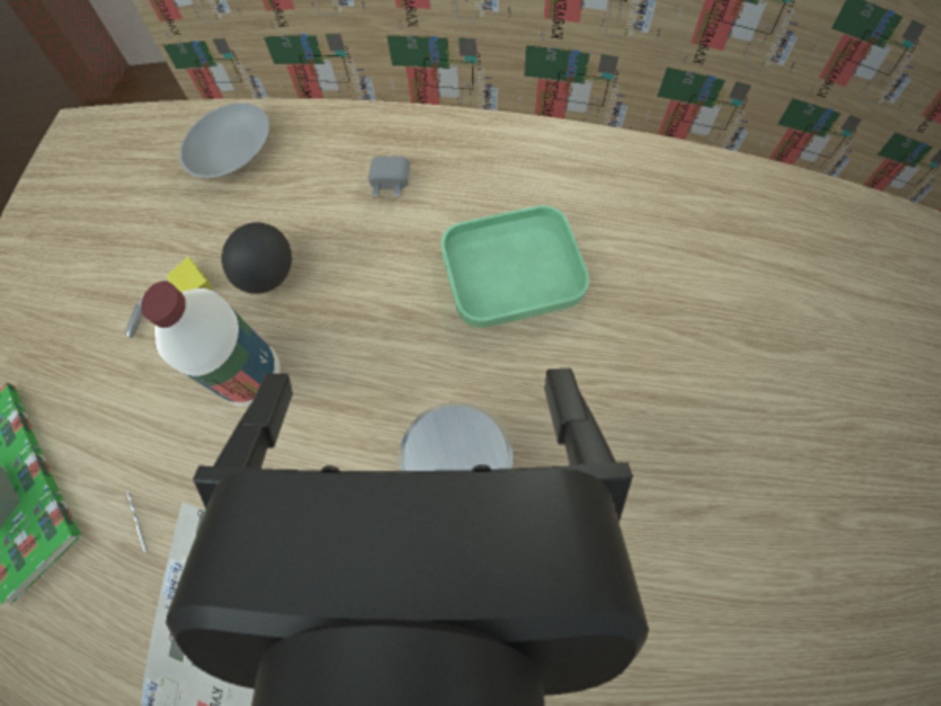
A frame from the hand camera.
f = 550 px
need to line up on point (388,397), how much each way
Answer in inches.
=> You'd go 1.5 inches left and 7.5 inches down.
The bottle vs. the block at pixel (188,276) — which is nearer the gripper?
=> It's the bottle that's closer.
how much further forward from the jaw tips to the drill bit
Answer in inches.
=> Approximately 5.7 inches.
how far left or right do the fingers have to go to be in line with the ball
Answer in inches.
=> 6.1 inches left, more or less.
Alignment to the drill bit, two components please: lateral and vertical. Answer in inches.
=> I'd say 10.8 inches left and 11.0 inches down.
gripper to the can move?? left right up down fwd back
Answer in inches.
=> Estimate: 0.7 inches right, 5.4 inches down and 4.9 inches forward.
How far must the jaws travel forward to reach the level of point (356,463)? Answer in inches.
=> 7.7 inches from the fingertips.
